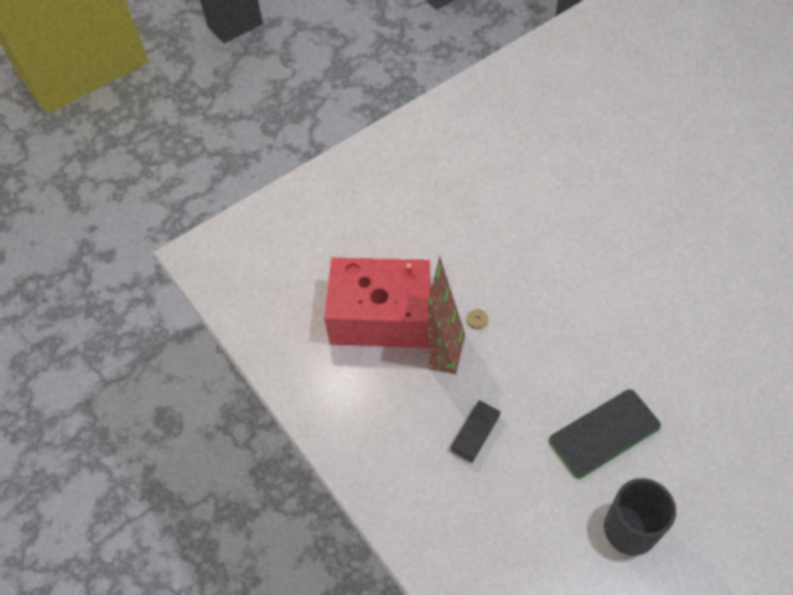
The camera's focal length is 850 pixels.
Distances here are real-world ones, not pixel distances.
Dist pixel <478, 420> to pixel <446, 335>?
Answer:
Roughly 0.126 m.
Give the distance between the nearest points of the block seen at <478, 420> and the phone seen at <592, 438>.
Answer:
Roughly 0.073 m.
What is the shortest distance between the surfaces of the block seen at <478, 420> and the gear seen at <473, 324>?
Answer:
Roughly 0.122 m.
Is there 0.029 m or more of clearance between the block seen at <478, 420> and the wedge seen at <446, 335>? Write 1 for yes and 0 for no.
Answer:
1
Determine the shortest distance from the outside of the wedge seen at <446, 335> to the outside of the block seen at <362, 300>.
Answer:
Roughly 0.008 m.
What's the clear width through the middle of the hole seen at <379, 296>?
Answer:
Roughly 0.027 m.
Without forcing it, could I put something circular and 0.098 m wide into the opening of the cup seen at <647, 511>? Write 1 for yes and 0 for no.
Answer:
0
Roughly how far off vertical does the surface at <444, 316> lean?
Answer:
Roughly 12°.
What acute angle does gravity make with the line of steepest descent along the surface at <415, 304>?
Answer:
Roughly 90°.
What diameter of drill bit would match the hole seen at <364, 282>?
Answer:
Roughly 0.020 m.
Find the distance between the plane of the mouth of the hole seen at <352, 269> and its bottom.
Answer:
Roughly 0.008 m.
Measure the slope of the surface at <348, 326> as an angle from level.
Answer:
Roughly 90°.
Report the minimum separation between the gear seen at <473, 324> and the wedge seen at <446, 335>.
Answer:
Roughly 0.014 m.
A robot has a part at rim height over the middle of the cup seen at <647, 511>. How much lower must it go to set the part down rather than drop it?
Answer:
Roughly 0.082 m.
